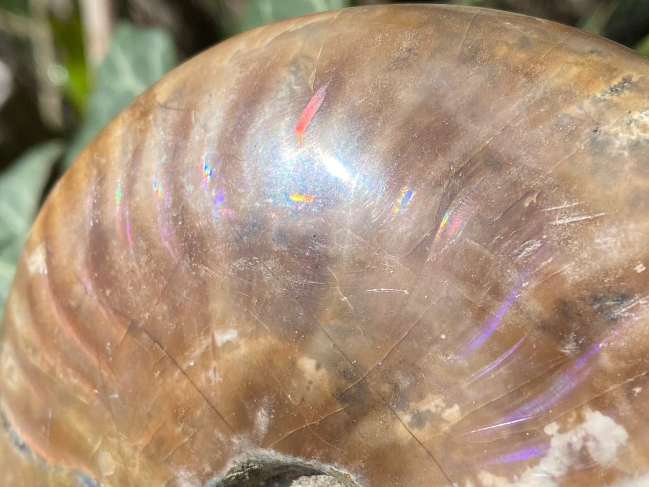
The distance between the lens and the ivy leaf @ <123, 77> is 268 millimeters.
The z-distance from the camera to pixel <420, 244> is 161 millimeters.
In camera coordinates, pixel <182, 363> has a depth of 172 millimeters.
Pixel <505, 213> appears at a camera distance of 159 millimeters.
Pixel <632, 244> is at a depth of 156 millimeters.
